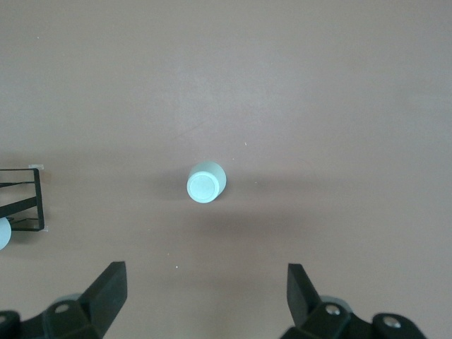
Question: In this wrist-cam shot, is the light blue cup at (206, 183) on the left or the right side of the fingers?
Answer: That's left.

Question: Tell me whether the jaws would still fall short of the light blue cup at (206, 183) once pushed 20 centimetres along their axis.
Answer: Yes.

